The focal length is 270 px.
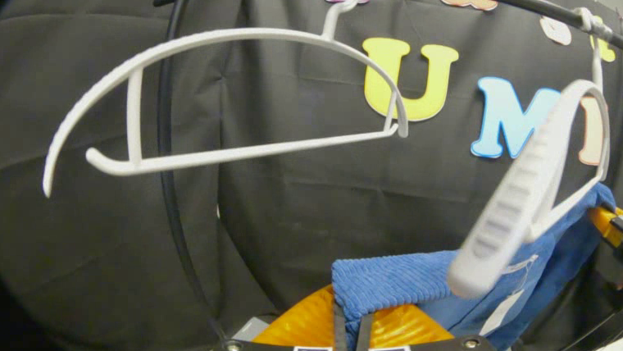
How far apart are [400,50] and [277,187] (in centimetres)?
67.8

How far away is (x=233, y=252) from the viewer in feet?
3.283

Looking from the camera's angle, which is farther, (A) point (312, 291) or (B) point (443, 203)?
(A) point (312, 291)

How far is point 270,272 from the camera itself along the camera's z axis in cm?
101.2

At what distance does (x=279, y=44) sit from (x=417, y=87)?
1.661ft

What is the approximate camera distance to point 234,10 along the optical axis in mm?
779

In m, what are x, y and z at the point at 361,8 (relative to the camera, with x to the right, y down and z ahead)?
(0.157, -0.665, 0.734)

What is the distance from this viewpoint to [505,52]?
61.6 cm

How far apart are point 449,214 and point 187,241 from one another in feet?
3.007

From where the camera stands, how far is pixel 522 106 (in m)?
0.638

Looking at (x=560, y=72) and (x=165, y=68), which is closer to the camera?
(x=165, y=68)

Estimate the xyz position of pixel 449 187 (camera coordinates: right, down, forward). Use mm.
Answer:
(445, 54, 767)

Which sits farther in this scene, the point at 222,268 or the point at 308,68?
the point at 222,268

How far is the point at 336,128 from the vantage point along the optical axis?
83.4 cm

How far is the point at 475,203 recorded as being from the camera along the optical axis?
0.752 m

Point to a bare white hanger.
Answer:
(220, 94)

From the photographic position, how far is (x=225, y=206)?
37.76 inches

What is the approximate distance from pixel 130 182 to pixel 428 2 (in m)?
1.202

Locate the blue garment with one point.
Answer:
(392, 280)
